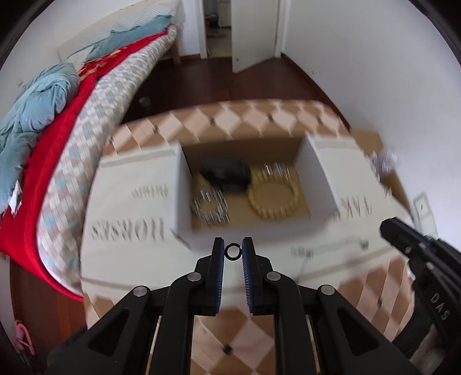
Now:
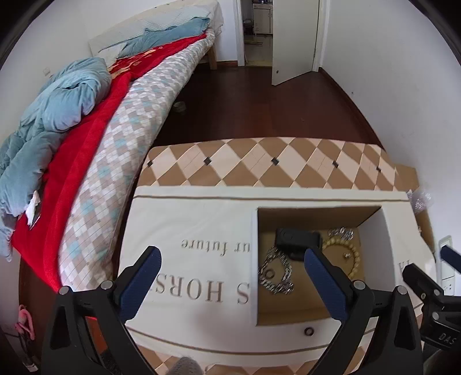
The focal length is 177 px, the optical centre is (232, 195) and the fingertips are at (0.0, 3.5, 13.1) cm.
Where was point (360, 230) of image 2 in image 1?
[296, 167]
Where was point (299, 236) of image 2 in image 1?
[218, 162]
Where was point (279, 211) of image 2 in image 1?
[202, 146]
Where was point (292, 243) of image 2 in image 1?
[211, 166]
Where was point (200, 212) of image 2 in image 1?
[147, 167]
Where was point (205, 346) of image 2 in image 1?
[152, 285]
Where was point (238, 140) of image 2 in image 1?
[182, 110]
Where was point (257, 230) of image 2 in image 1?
[183, 163]
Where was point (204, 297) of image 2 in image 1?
[150, 236]
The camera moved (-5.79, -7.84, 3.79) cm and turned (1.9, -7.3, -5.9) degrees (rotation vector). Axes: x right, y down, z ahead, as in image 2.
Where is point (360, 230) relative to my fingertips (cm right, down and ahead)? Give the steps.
In image 1: (296, 167)
Lens distortion: too large to triangulate
Depth by eye: about 21.9 cm
Right of the camera: about 20.0 cm
Down from the camera: about 5.4 cm
From the fingertips = (right, down, depth) - fingertips = (20.0, 5.4, 21.9) - (0.0, 3.5, 13.1) = (20.0, 1.9, 8.8) cm
Would closing now pinch that exact spot? no
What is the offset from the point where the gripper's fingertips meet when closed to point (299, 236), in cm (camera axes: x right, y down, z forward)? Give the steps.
In image 1: (218, 162)
Lens distortion: small
With the camera's turn undone = (218, 162) rotated by (-1.9, 7.3, 5.9) degrees = (244, 168)
Shift in y = 168 - 236 = -68 px
Pixels from centre = 168 - 195 = -27 px
Depth = (focal length * move down - pixels from centre * move ahead) / shift = (177 * (-7.84) - (-27) * 3.79) / (-68) = (-1387.68 - (-102.33)) / (-68) = -1285.35 / (-68) = 18.9 cm
Right of the camera: about 7.7 cm
Down from the camera: about 4.7 cm
From the fingertips = (right, down, depth) - fingertips = (7.7, 4.7, 18.9) - (0.0, 3.5, 13.1) = (7.7, 1.2, 5.8) cm
Would closing now pinch that exact spot? no
